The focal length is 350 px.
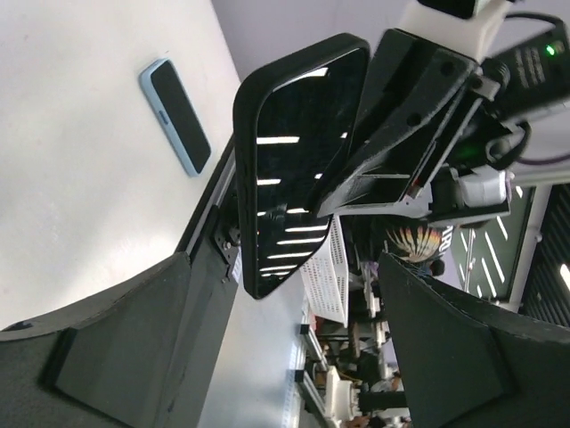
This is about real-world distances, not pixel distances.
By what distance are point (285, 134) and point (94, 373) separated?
107 mm

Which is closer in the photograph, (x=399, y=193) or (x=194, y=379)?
(x=399, y=193)

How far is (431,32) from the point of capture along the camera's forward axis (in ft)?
0.720

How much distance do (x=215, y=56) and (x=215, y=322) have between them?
44.7cm

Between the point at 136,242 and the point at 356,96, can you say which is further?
the point at 136,242

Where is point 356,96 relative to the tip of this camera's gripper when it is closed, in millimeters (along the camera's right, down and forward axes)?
(34, -75, 15)

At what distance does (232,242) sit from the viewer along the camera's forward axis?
56.9 centimetres

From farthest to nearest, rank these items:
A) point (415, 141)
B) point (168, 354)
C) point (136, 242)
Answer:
point (136, 242)
point (415, 141)
point (168, 354)

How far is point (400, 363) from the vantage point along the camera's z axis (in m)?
0.119

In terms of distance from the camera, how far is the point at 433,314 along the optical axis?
3.62 inches

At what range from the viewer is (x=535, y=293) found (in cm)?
419.9

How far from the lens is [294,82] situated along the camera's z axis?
0.416 ft

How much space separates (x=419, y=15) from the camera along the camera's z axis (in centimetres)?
22.3

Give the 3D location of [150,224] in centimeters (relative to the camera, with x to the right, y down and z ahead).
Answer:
(-15.9, 0.6, 40.3)

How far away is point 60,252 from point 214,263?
254 mm

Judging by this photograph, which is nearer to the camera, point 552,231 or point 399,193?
point 399,193

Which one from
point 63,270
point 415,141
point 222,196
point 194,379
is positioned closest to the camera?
point 415,141

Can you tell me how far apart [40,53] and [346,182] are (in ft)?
0.928

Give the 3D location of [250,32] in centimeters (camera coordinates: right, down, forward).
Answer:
(-7.3, -37.3, 69.3)

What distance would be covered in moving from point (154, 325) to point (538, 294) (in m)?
5.127

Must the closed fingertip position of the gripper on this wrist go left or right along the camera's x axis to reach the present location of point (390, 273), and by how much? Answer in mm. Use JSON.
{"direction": "right", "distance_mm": 40}

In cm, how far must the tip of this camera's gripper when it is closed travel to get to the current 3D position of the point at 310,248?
8.8

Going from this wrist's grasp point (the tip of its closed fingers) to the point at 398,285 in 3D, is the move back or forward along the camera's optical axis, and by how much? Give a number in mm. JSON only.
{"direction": "back", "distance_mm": 29}

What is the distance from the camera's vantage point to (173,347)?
12.8cm

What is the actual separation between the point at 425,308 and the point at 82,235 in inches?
12.17

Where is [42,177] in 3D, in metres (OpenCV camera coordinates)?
(-0.199, -0.034, 0.281)

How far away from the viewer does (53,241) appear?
0.284 m
